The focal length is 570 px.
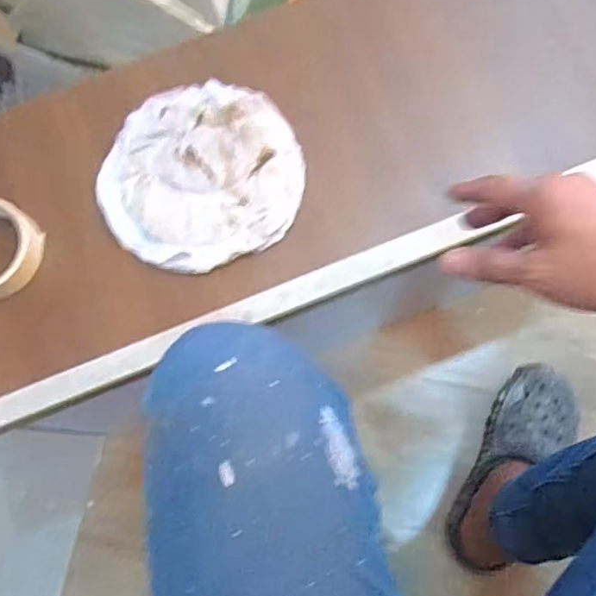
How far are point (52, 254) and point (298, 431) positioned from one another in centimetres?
32.7

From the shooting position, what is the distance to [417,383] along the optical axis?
2.603ft

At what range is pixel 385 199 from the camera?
0.531 meters

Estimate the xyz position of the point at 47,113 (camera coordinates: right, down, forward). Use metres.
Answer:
(-0.245, -0.179, 0.596)

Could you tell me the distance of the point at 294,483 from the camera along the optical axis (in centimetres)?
33.8

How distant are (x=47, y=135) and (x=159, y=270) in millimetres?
188

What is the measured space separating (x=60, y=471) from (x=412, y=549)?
0.505 meters

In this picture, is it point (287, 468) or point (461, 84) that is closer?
point (287, 468)

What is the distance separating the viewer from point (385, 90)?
552mm

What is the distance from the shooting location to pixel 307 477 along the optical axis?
1.123 ft

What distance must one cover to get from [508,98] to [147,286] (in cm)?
37.2

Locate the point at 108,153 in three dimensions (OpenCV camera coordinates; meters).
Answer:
(-0.178, -0.134, 0.567)

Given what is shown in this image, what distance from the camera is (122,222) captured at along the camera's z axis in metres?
0.539

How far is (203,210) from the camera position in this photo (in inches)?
20.84

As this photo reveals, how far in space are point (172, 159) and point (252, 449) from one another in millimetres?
312

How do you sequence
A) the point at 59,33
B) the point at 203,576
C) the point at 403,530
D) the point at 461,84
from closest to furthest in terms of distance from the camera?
the point at 203,576
the point at 461,84
the point at 403,530
the point at 59,33

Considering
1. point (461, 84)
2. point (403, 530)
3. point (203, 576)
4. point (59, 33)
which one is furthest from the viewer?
point (59, 33)

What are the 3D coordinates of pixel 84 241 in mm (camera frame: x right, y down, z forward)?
(-195, -50, 548)

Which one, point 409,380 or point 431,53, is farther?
point 409,380

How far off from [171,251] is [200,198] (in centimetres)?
5.5

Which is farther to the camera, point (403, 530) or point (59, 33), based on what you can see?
point (59, 33)

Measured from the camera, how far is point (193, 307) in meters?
0.521

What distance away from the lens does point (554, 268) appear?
309 millimetres
